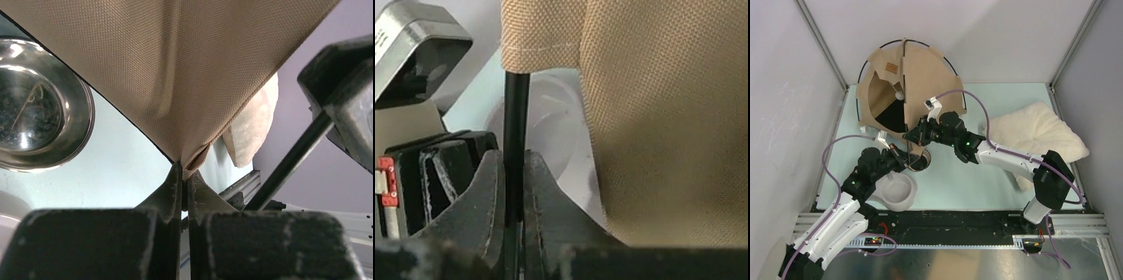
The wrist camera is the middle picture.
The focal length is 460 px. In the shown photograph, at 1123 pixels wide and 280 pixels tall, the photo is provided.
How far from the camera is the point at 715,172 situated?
0.151 m

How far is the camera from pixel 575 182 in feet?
1.284

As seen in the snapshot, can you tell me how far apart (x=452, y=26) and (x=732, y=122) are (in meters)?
0.122

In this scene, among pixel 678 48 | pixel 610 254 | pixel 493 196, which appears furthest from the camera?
pixel 678 48

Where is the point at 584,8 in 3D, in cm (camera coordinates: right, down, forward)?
(0.5, -3.2, 11.1)

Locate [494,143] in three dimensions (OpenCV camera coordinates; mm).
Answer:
(-33, 2, 224)

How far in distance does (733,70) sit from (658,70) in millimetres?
21

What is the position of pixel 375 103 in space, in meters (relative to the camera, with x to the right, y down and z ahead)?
(-0.076, -0.015, 0.179)

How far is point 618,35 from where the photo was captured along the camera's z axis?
0.117 meters

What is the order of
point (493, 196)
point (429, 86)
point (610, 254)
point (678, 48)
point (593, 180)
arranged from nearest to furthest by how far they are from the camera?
point (610, 254) → point (493, 196) → point (678, 48) → point (429, 86) → point (593, 180)

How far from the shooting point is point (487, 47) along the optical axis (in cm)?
66.4

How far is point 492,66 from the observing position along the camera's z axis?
1.955 feet

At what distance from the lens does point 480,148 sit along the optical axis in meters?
0.210

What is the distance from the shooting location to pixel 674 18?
4.63 inches

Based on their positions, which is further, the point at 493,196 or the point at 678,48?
the point at 678,48

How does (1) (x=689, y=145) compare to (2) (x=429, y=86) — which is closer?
(1) (x=689, y=145)

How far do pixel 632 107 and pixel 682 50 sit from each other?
0.021 m

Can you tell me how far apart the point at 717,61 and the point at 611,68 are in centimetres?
2.9

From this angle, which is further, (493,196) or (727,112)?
(727,112)

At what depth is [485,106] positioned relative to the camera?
0.580 metres

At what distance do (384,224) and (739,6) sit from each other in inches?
5.87

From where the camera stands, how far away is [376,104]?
180 millimetres

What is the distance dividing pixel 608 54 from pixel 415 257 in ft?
0.310
